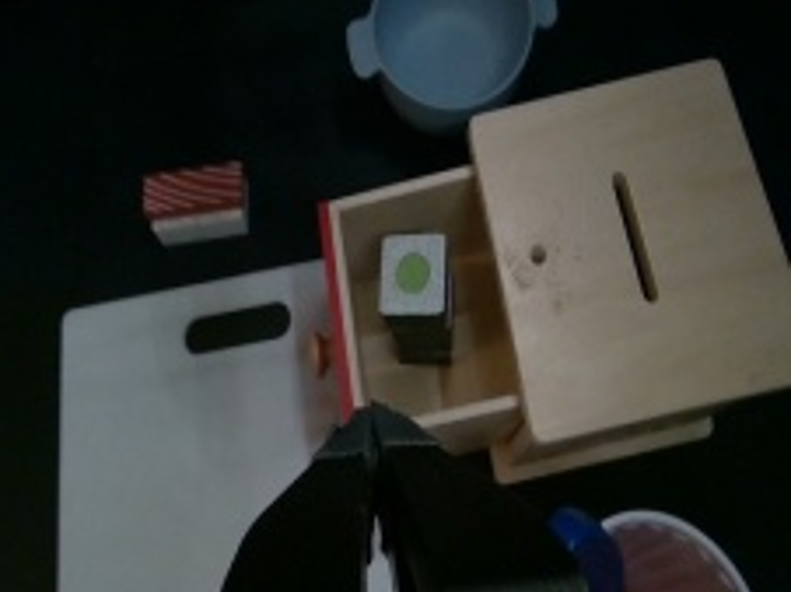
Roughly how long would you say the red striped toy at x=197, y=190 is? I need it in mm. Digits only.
81
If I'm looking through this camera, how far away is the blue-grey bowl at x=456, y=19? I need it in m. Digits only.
0.482
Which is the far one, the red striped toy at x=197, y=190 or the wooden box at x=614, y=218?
red striped toy
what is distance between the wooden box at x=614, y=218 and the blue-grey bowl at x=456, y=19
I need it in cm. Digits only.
24.3
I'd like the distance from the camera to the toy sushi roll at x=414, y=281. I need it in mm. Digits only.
328
